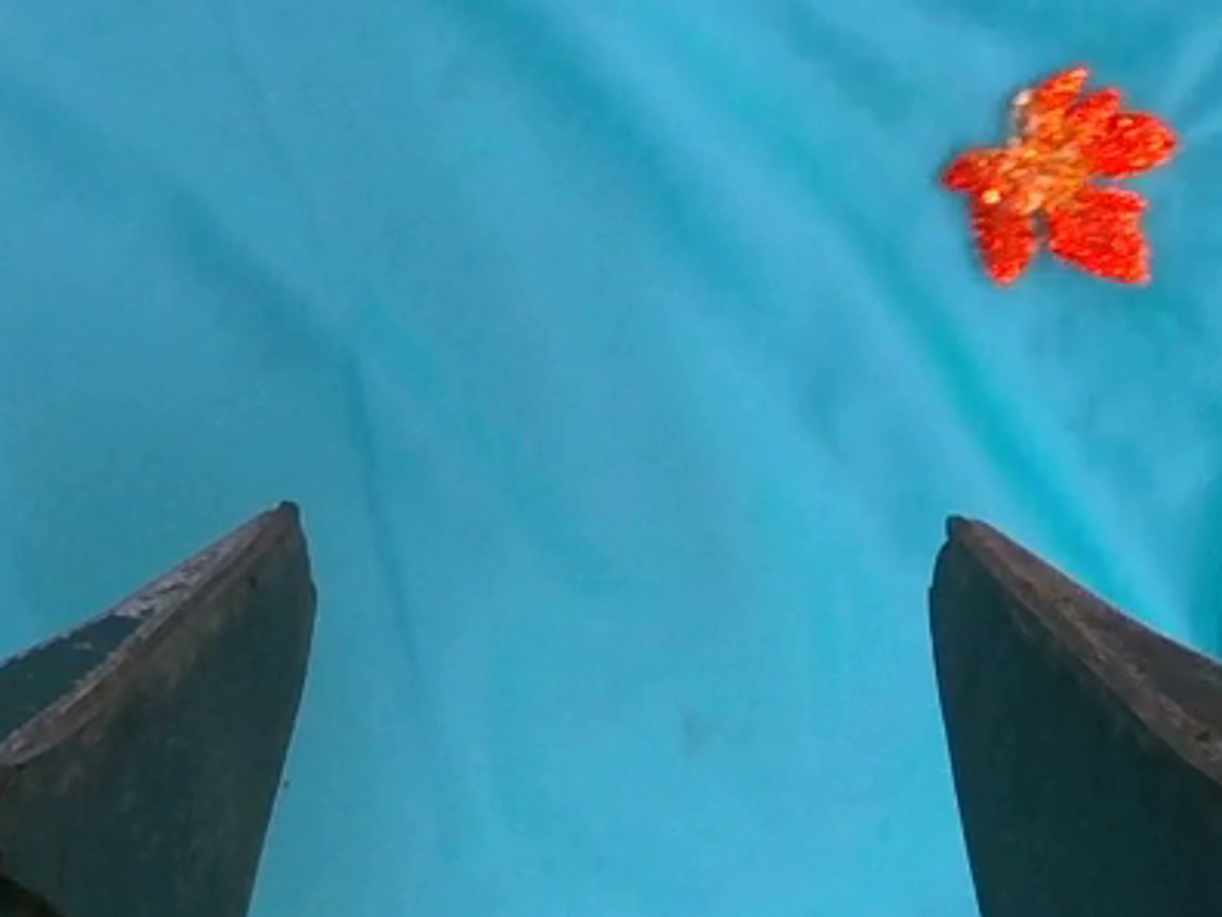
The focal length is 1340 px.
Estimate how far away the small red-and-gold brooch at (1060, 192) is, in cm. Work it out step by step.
Real size ≈ 4.3 cm
Edges: (1058, 75), (1062, 260)
Size in pixels = √((1062 − 1058)² + (260 − 75)²) = 185 px
Distance = focal length × real size / size in pixels = 1340 × 4.3 / 185 = 31.1 cm
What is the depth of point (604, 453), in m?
0.266
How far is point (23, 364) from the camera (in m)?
0.231
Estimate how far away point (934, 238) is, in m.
0.296
